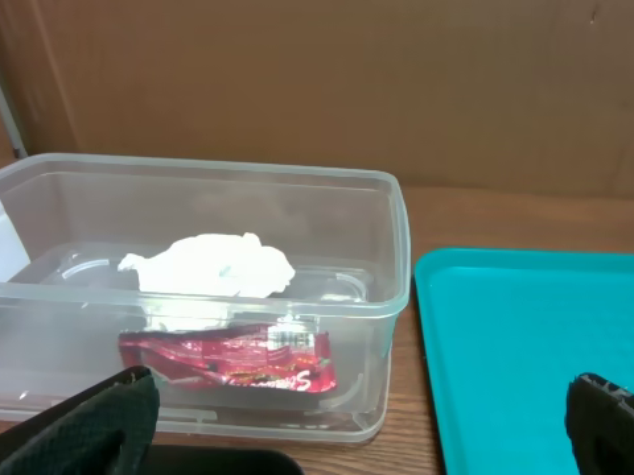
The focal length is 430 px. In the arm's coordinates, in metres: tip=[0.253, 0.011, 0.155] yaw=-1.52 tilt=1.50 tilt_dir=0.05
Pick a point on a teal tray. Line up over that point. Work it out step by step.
Teal tray: at (538, 317)
Where the gripper would land: below the picture
Error right in the picture ≈ 0.163 m
Error up in the picture ≈ 0.225 m
Picture right, in the arm's axes = (cos(yaw), sin(yaw)) = (cos(-1.52), sin(-1.52)) = (0.051, -0.999)
Picture up, in the arm's axes = (-sin(yaw), cos(yaw)) = (0.999, 0.051)
Move = error right * picture right + error up * picture up = 0.163 * (0.051, -0.999) + 0.225 * (0.999, 0.051) = (0.233, -0.151) m
Goal = tip + move = (0.253, 0.011) + (0.233, -0.151) = (0.486, -0.140) m
Distance to move = sqrt(0.233^2 + (-0.151)^2) = 0.278 m
Lined up already (within 0.02 m)? 0.278 >= 0.02, so no
